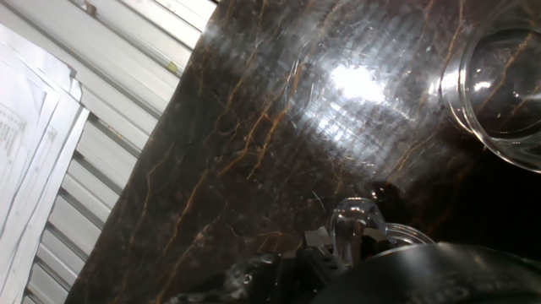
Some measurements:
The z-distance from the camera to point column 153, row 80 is 35.6cm.
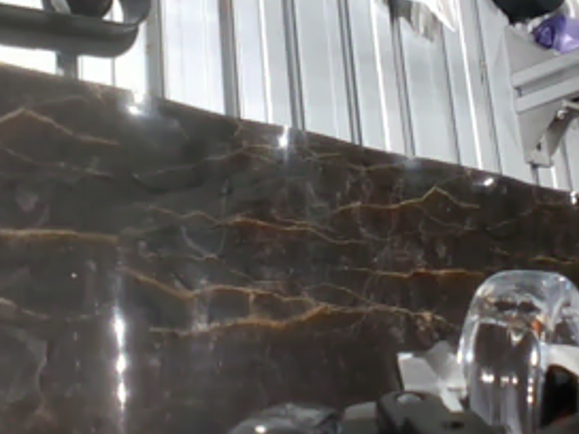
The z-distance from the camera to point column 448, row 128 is 58.1cm.
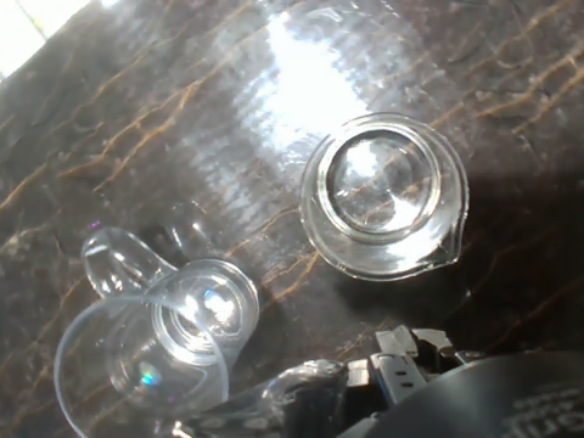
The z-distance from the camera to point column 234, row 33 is 38.1cm.
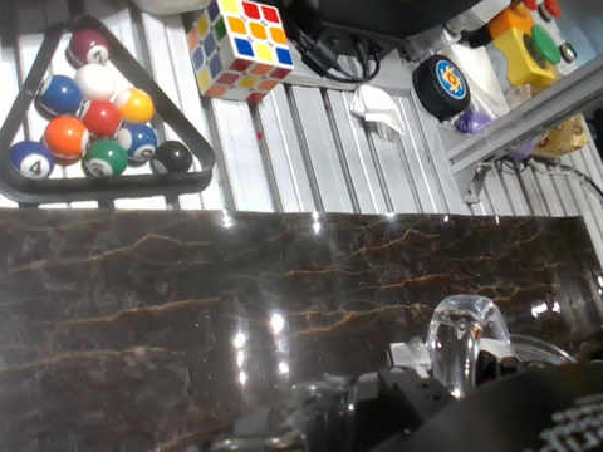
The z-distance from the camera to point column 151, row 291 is 36.6cm.
